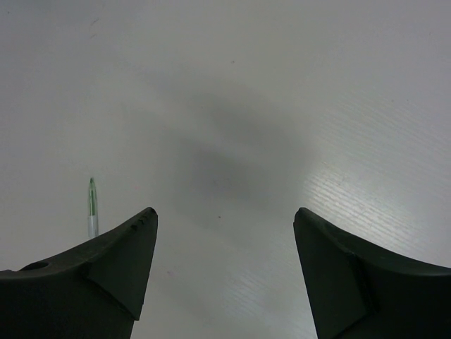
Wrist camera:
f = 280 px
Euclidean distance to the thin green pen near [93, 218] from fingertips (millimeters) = 261
